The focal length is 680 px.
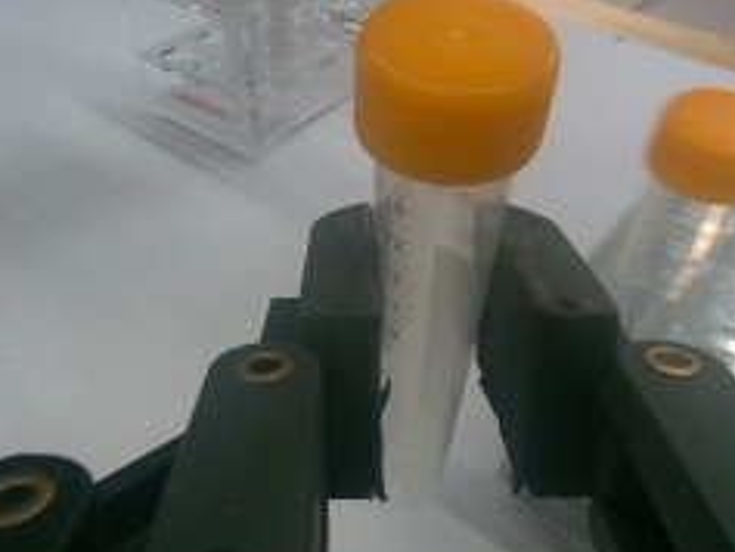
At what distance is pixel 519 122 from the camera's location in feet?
0.206

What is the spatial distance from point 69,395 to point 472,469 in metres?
0.134

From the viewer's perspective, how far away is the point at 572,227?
0.953 feet

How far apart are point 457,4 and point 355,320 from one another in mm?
35

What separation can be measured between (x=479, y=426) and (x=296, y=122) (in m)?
0.184

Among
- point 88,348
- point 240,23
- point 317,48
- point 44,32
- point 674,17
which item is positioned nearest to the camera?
point 88,348

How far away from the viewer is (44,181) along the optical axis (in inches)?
12.17

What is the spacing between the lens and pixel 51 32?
0.418m

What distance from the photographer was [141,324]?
24.8 cm

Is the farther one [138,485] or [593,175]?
[593,175]

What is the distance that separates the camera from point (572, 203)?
304mm

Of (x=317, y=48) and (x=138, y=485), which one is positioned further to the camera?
(x=317, y=48)

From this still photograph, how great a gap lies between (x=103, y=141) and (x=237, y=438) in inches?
12.10

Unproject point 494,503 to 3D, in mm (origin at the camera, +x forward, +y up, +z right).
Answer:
(199, -68, 38)

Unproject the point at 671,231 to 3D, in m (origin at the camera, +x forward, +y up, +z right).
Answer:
(0.130, 0.009, 0.059)

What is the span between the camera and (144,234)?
283mm

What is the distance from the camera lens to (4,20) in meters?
0.430

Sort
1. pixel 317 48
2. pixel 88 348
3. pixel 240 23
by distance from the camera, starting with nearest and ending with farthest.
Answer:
pixel 88 348
pixel 240 23
pixel 317 48

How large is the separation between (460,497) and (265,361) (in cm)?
14.5

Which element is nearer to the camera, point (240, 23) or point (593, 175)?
point (240, 23)

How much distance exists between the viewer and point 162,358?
9.32 inches

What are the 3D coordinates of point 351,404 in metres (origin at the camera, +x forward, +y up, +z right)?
(0.078, -0.015, -0.002)

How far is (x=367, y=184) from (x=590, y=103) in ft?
0.479
